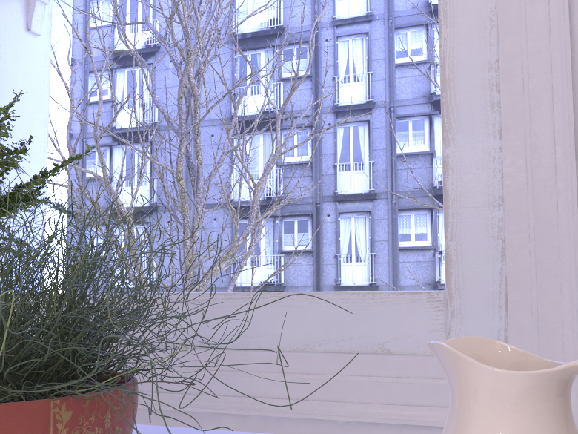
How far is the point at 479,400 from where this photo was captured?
449 mm

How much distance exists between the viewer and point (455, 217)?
3.68 ft

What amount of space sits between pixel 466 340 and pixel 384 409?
598mm

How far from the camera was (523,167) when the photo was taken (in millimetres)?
1053

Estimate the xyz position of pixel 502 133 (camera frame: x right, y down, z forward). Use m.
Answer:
(0.35, -0.14, 1.07)

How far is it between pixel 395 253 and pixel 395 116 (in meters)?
0.96

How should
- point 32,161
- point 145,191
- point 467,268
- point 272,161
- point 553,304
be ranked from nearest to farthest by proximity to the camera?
point 553,304 < point 467,268 < point 32,161 < point 272,161 < point 145,191

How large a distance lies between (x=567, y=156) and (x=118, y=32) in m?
3.11

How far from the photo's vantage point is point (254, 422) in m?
1.18

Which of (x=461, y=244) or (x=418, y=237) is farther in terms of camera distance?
(x=418, y=237)

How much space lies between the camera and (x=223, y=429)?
1205 mm

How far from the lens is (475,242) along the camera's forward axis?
1105 mm

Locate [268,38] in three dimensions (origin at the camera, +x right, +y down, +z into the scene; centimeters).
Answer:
(-15, -136, 504)

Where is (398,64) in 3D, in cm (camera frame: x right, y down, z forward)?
(77, -107, 463)

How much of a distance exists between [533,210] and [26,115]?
3.99 feet

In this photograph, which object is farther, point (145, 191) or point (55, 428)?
point (145, 191)

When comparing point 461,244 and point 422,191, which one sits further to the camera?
point 422,191

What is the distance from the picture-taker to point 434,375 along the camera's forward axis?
1074 mm

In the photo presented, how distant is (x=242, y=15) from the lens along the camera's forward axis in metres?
5.14

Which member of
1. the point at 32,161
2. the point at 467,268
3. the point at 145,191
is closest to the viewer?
the point at 467,268

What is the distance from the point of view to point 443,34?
3.81ft

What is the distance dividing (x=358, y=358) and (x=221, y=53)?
4.37 metres

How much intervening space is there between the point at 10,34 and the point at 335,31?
3.51m
